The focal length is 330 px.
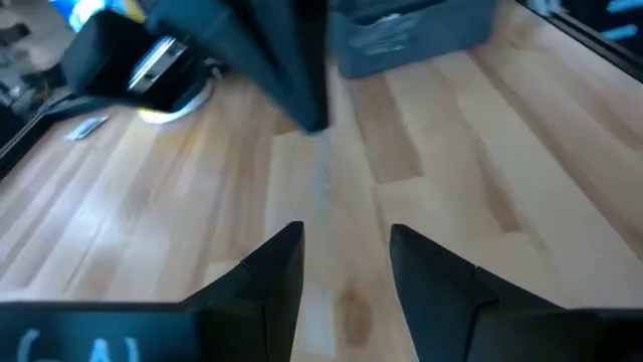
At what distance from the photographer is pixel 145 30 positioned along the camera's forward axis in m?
0.158

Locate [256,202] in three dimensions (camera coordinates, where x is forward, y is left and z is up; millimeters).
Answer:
(281, 58, -16)

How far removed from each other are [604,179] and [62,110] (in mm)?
721

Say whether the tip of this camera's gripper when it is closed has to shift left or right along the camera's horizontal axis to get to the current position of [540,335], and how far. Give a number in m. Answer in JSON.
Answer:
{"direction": "right", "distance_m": 0.020}

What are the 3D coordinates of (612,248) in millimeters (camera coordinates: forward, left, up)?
(176, -158, -35)

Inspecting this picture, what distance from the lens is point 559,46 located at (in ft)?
1.038

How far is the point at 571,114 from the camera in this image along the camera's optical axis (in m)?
0.250

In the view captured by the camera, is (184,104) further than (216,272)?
No

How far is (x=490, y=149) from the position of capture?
24.9 centimetres

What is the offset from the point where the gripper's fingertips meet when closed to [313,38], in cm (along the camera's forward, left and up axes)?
(1.5, 1.4, 7.5)

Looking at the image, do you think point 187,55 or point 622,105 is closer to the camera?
point 187,55

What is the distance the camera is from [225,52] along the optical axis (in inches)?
4.92

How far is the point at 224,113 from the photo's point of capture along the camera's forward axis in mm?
416

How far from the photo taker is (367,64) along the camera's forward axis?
37.2cm

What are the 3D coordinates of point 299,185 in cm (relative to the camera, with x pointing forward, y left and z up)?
(28.1, 2.1, -0.1)

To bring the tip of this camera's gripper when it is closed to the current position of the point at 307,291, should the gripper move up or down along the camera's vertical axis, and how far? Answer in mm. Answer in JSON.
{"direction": "down", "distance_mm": 49}

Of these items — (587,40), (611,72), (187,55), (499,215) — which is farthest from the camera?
(587,40)

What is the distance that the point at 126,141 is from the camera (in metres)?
0.438

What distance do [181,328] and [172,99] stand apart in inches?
7.32

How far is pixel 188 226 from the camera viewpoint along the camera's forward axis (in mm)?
284

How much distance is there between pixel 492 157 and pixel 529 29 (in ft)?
0.685

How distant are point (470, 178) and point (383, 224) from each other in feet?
0.239

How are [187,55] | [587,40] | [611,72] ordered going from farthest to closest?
1. [587,40]
2. [611,72]
3. [187,55]

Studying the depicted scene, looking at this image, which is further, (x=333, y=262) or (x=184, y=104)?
(x=333, y=262)

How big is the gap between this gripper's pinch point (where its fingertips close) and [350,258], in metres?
0.112

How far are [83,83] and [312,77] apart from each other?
0.380 ft

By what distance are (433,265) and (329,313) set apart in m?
0.135
